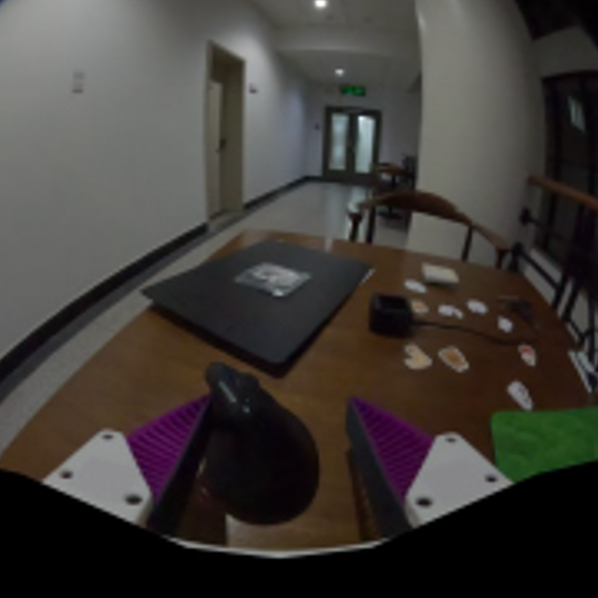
Locate a wooden table with one point. Don't guess: give "NOT_FOUND" if it isn't shown.
Answer:
<107, 373>
Estimate the camera's range to the spot at pixel <117, 164>.
Answer:
1.5m from the camera.
